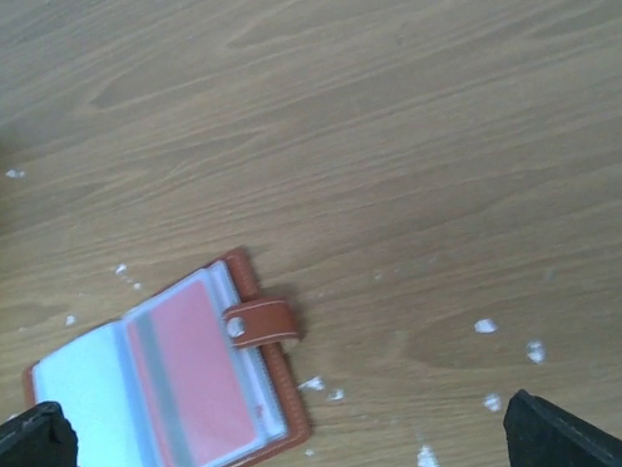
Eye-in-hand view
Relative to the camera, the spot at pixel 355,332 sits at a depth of 23 cm.
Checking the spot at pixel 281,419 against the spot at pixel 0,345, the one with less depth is the spot at pixel 281,419.
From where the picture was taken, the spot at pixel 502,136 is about 24 cm away.
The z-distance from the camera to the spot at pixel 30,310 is 30 cm.
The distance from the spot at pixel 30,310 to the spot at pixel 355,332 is 21 cm.
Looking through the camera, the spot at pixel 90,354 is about 26 cm away.
